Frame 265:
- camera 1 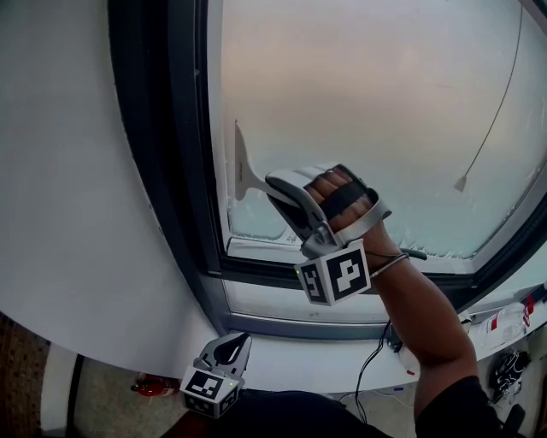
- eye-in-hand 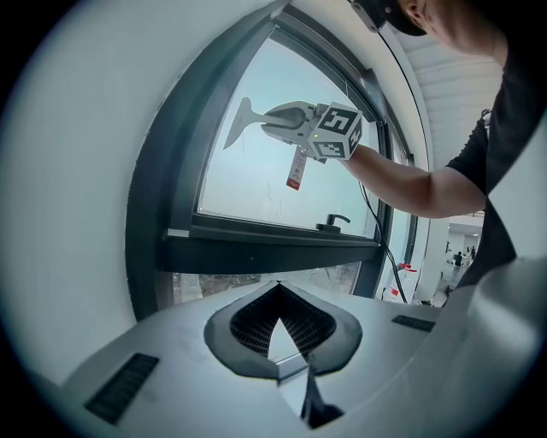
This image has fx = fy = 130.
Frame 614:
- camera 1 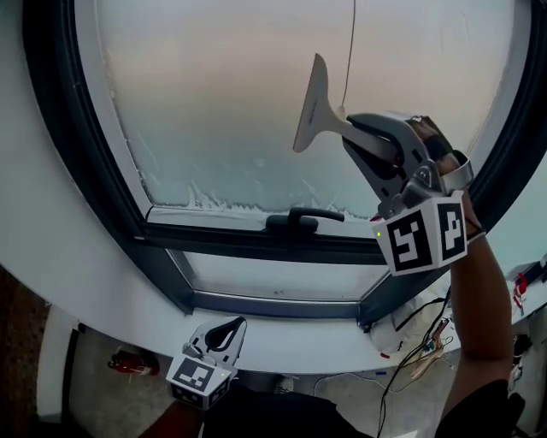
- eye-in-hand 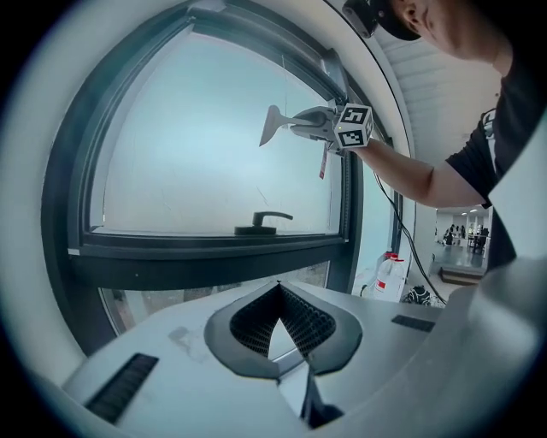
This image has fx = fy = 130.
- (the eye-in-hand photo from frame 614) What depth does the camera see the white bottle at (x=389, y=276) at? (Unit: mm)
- 927mm
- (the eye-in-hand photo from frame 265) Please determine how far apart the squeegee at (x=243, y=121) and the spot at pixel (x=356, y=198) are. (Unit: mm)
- 563mm
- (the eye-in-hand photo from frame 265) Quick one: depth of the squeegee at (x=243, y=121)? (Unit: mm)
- 240mm
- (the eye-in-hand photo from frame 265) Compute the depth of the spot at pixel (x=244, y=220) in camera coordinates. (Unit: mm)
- 252mm
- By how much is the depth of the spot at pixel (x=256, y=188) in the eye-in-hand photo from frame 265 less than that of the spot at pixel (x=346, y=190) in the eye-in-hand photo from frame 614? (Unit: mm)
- 210mm
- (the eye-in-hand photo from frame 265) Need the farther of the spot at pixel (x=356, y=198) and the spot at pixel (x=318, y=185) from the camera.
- the spot at pixel (x=356, y=198)
